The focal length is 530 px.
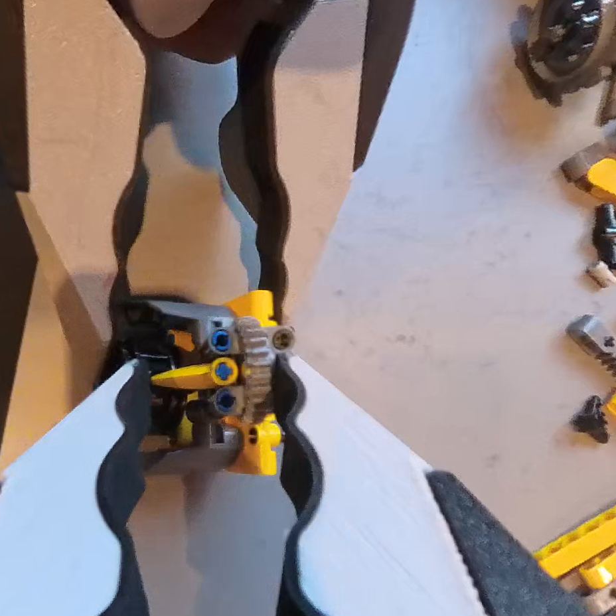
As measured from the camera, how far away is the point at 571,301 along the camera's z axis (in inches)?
9.18

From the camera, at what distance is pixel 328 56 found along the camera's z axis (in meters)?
0.146

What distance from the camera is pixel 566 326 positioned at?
230 mm

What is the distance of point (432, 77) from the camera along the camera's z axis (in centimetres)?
23.8

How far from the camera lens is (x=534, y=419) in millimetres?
218

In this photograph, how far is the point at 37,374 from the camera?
170mm

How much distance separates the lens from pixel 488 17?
250 mm

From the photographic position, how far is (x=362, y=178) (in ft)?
0.725

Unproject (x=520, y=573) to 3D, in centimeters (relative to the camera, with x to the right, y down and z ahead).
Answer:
(3.0, 3.9, 7.7)

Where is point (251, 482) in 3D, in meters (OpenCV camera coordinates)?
(-0.021, 0.064, 0.182)

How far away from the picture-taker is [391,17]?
151mm
